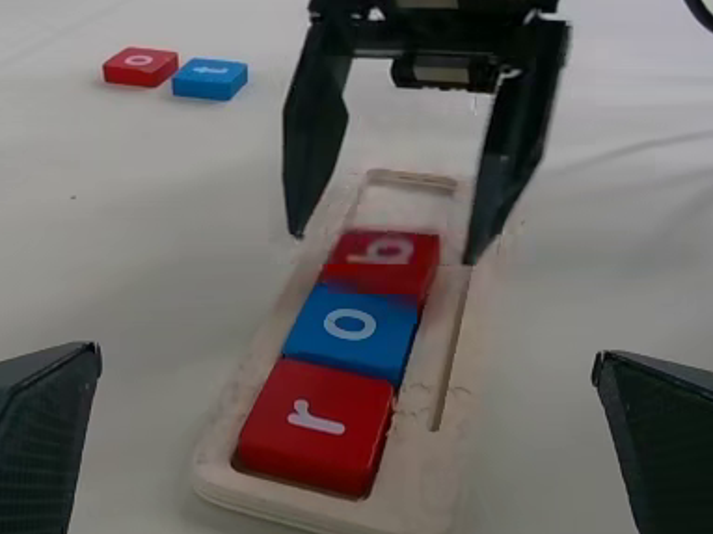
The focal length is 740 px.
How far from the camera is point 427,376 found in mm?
187

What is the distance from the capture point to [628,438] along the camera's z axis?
9.5 cm

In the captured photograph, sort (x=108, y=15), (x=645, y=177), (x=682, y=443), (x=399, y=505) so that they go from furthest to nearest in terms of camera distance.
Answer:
(x=108, y=15) → (x=645, y=177) → (x=399, y=505) → (x=682, y=443)

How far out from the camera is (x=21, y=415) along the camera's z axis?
0.231ft

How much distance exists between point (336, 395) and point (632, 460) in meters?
0.089

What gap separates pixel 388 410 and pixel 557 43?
0.111m

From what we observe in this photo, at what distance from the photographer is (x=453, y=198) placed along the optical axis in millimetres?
254

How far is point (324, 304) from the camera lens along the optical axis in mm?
202

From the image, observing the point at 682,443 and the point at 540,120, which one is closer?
the point at 682,443

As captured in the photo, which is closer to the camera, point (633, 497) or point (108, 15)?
point (633, 497)

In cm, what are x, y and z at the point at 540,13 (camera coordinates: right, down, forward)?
(5.0, -6.9, 21.2)

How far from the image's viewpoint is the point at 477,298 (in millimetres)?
215

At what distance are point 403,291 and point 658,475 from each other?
0.124 meters

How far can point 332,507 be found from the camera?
5.97 inches

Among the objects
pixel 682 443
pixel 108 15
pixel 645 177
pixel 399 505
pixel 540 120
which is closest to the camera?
pixel 682 443

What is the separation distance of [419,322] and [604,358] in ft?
0.337

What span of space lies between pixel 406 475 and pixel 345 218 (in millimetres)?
102

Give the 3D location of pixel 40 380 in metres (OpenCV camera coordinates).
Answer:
(-0.035, 0.012, 0.077)

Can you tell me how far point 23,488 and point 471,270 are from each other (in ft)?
0.559

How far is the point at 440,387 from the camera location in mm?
185

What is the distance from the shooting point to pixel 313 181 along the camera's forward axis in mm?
231

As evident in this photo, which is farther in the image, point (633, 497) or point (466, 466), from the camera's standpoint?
point (466, 466)

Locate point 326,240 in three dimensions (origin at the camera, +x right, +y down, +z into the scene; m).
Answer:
(-0.010, -0.008, 0.233)
